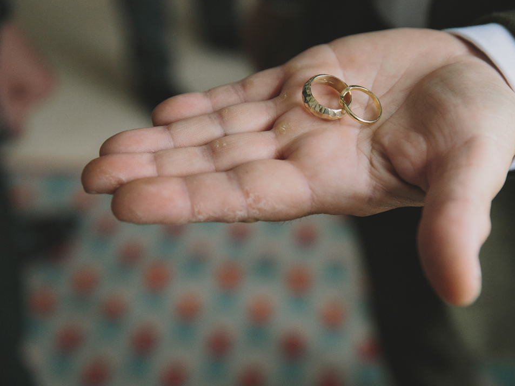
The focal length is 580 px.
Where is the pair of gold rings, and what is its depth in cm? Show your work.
Location: (342, 99)
Opposite edges: (301, 90), (382, 110)
Size in pixels = √((382 - 301)² + (110 - 90)²) = 83 px
True size ≈ 3.7 cm
Distance from the camera = focal length · true size / size in pixels = 580 · 3.7 / 83 = 25.9 cm
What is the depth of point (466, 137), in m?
0.211
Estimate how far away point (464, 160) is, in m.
0.203
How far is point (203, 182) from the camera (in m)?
0.217
